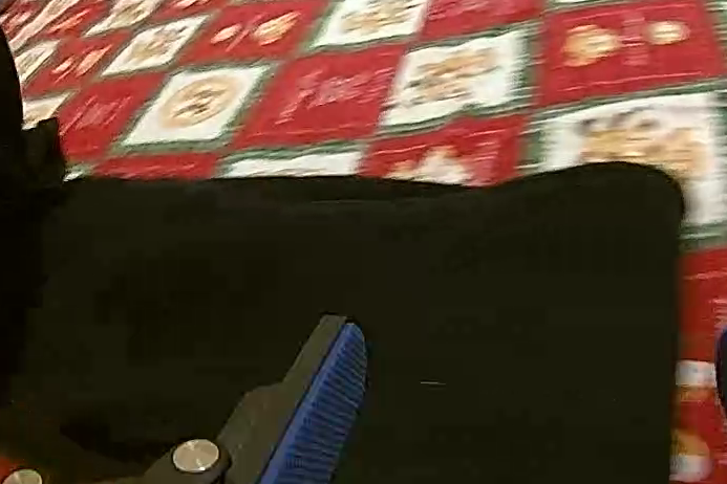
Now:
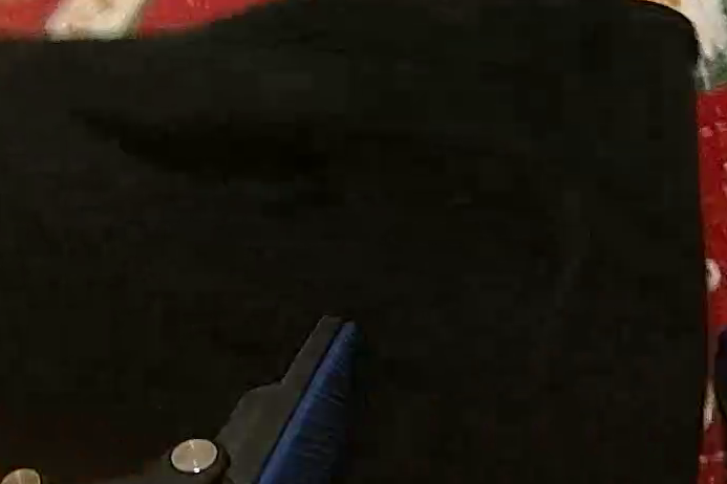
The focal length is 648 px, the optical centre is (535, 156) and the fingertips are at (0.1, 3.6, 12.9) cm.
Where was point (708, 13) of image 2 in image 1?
[717, 190]
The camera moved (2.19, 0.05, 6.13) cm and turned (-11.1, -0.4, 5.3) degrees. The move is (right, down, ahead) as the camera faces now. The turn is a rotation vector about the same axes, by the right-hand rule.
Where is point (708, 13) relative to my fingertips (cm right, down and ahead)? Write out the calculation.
In image 1: (717, 190)
Lens distortion: too large to triangulate
Depth ≈ 16.3 cm
Right of the camera ≈ 4.5 cm
Down from the camera ≈ -3.8 cm
Offset = (right, down, depth) - fingertips = (4.5, -3.8, 16.3) - (0.1, 3.6, 12.9) = (4.4, -7.4, 3.4) cm
Would closing now pinch that exact spot? no
